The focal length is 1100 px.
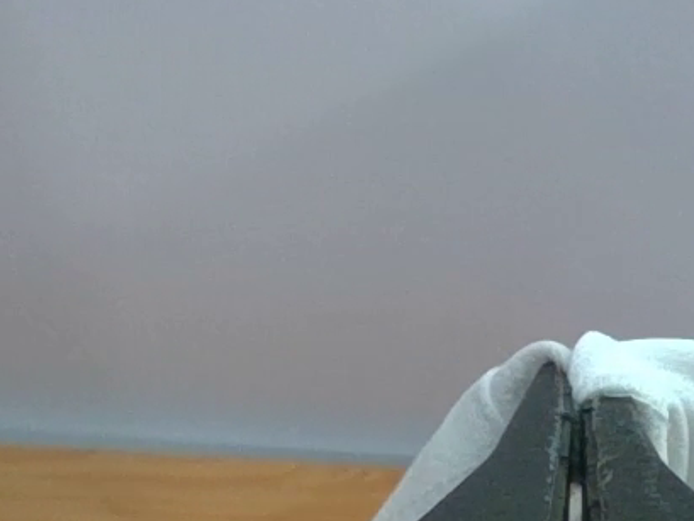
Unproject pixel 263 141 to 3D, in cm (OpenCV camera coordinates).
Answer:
(-5.9, -9.1, 87.2)

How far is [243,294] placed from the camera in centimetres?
94.8

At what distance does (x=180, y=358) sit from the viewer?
96.7 centimetres

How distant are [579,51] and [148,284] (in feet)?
1.29

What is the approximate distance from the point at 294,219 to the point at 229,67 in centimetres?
14.7

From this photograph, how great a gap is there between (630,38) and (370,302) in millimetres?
324

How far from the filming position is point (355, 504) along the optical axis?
1.00 m

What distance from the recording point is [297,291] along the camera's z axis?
3.153 ft

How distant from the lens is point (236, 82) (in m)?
0.84

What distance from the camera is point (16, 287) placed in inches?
34.86

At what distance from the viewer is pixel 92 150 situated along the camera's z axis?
0.84 metres

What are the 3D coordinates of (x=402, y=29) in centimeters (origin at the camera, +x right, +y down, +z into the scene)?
(4.5, -17.6, 84.8)

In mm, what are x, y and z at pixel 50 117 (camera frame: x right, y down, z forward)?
(-197, -98, 815)

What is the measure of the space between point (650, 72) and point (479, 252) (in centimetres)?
22.2

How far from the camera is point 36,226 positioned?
0.86 meters

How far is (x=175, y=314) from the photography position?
93.8 cm
